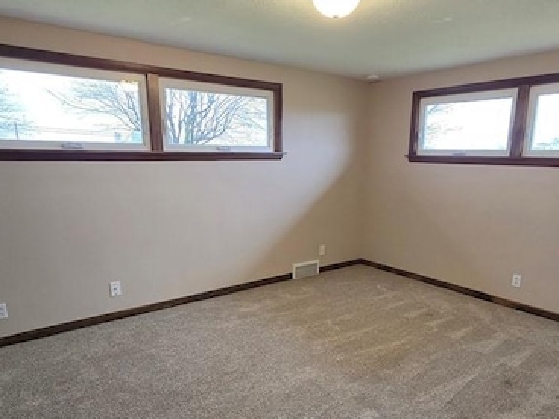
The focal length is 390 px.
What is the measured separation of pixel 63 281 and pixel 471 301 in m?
3.75

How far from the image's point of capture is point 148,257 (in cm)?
367

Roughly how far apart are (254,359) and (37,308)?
178 centimetres

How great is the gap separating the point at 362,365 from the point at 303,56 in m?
2.80

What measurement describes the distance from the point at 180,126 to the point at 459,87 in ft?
9.07

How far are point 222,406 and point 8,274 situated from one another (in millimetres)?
1967

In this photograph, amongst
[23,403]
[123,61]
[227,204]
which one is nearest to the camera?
[23,403]

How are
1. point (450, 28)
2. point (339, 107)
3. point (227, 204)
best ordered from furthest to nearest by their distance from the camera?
point (339, 107)
point (227, 204)
point (450, 28)

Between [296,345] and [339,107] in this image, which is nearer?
[296,345]

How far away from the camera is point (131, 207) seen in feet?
11.6

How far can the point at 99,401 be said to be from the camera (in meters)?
2.30

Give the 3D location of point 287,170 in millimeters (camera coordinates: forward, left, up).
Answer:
(4452, -113, 397)

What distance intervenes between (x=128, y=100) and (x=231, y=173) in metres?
1.09

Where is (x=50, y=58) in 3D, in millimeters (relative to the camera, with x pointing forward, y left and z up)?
(3123, 1615, 1047)

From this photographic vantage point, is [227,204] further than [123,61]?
Yes

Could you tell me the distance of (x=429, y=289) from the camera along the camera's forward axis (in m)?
4.19

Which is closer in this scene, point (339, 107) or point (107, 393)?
point (107, 393)

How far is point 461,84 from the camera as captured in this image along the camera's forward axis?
13.1 ft

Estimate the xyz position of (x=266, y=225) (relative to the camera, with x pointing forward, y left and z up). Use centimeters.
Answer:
(437, 12, -20)

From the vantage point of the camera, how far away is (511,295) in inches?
142

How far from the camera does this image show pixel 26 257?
3117 millimetres

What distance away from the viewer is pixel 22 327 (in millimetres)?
3121

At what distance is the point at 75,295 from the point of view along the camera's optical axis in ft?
10.9
